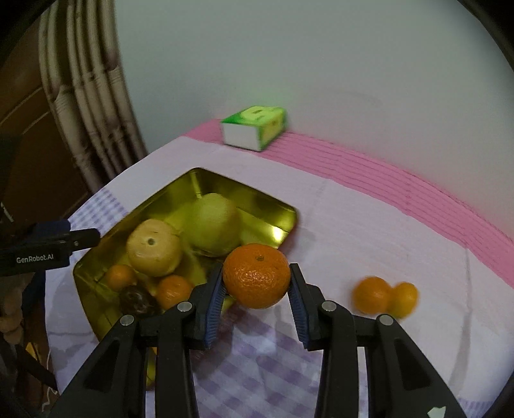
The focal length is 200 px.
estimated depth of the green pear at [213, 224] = 19 cm
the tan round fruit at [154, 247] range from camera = 19 cm
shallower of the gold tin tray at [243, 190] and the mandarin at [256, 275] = the mandarin
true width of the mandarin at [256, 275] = 4 cm
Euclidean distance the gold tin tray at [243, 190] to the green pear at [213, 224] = 7 cm
